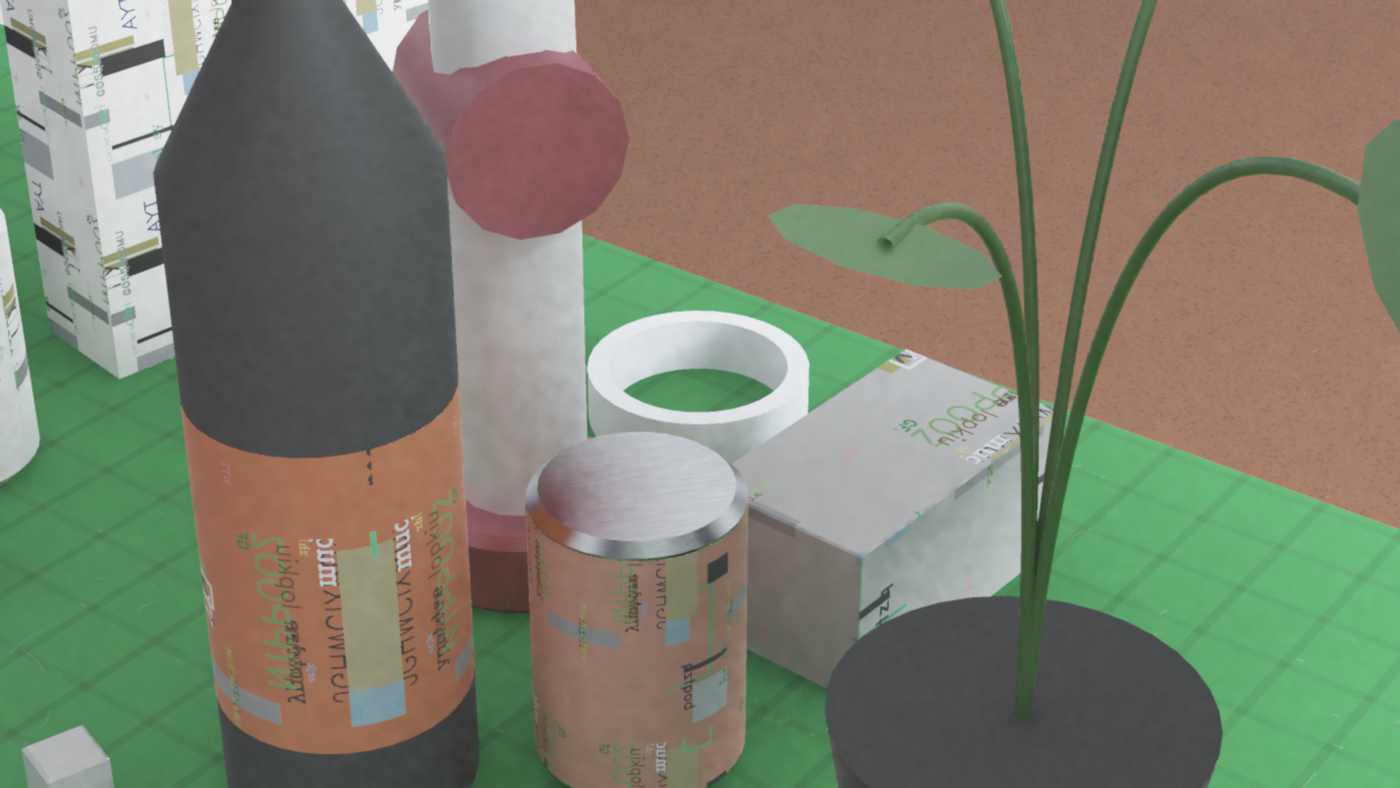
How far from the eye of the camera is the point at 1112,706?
75.4 centimetres

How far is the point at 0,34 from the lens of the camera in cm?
144.0

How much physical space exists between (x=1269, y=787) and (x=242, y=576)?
359 mm

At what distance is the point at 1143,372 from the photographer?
7.853 feet

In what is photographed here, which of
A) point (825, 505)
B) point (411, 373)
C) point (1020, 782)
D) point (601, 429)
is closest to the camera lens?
point (1020, 782)

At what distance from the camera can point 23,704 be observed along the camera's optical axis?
0.922 m

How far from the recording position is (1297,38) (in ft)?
10.045

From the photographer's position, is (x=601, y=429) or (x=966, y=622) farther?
(x=601, y=429)

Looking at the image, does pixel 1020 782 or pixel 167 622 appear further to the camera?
pixel 167 622

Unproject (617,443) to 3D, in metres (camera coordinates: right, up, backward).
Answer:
(-0.028, -0.017, -0.868)

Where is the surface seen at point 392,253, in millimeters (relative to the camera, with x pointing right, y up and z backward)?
(-91, 41, -754)

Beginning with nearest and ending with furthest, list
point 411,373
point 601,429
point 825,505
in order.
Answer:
1. point 411,373
2. point 825,505
3. point 601,429

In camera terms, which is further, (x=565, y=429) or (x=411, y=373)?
(x=565, y=429)

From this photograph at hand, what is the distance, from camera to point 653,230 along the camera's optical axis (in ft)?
8.651

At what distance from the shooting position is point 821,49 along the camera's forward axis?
3032mm

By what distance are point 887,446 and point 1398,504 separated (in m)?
1.365

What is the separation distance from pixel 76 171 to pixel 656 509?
36.9cm

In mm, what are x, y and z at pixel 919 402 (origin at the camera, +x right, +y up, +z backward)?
(84, -3, -977)

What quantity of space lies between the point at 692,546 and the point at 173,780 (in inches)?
8.26

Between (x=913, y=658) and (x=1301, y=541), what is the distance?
11.62 inches

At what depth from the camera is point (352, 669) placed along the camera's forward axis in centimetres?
82.0

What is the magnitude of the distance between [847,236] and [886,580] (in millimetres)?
368

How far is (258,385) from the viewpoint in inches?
30.11
